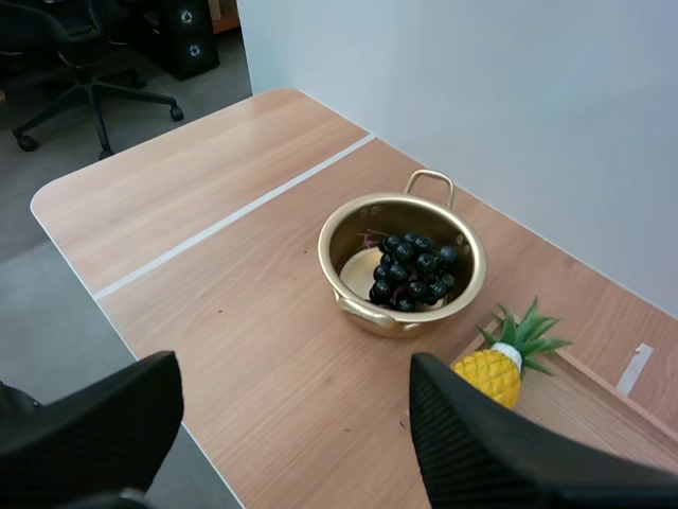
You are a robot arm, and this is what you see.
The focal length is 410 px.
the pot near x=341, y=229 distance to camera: 0.440 meters
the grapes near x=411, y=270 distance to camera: 0.402 meters
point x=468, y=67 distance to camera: 0.467 meters
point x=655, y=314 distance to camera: 0.454 meters
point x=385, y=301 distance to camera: 0.398 meters
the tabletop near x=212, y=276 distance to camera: 0.463 meters
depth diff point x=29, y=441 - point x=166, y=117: -1.762 meters
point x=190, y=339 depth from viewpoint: 0.412 meters
